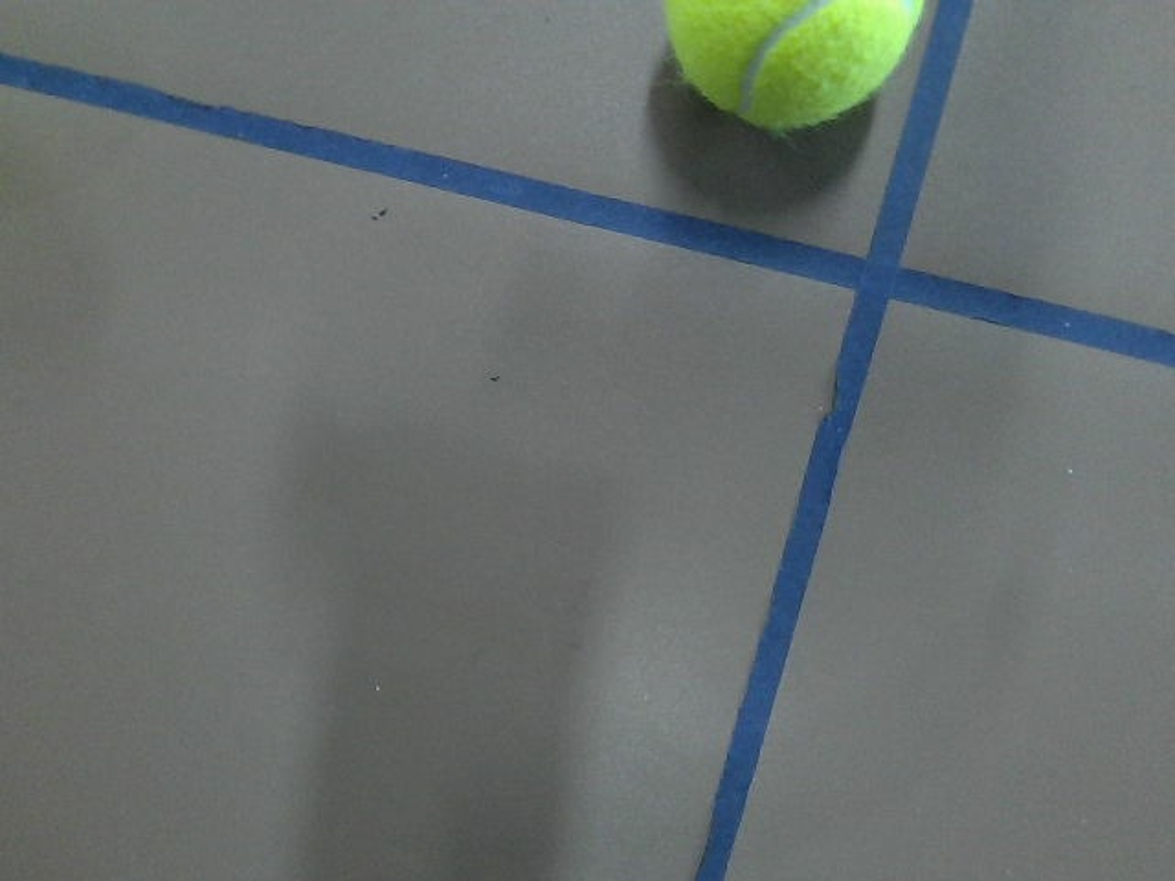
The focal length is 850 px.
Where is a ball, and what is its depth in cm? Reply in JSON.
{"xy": [784, 65], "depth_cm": 21.2}
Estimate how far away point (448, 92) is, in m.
0.27
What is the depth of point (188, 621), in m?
0.29
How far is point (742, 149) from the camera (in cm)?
26.4
